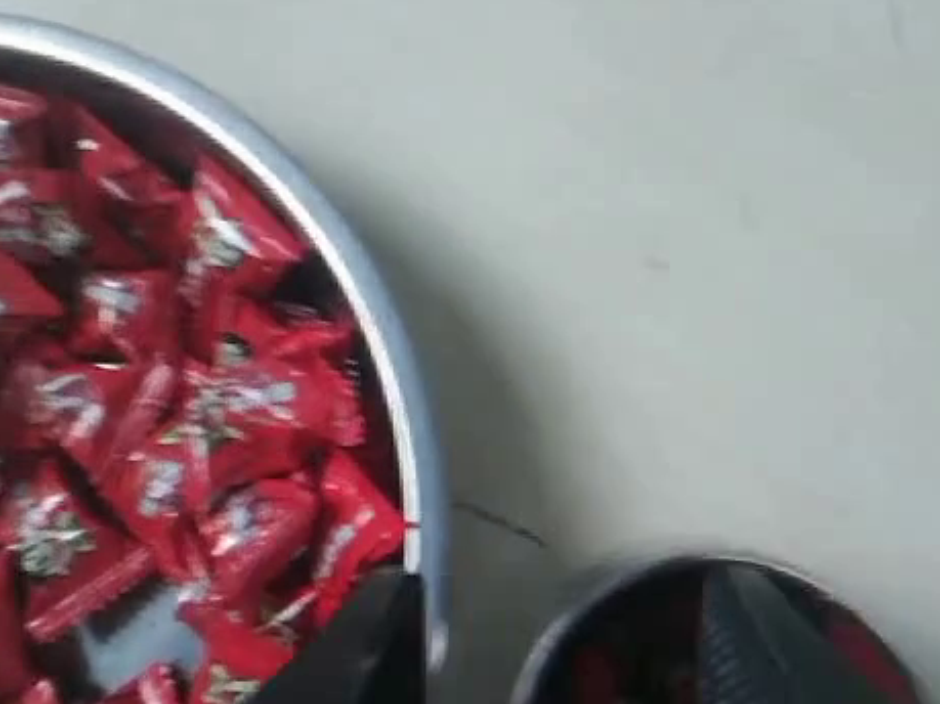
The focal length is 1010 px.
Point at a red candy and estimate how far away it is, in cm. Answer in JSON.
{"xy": [76, 565], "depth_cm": 21.9}
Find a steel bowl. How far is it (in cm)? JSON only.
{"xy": [173, 117], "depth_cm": 22.0}
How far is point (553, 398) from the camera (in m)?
0.241
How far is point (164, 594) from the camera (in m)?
0.228
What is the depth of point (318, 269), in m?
0.220
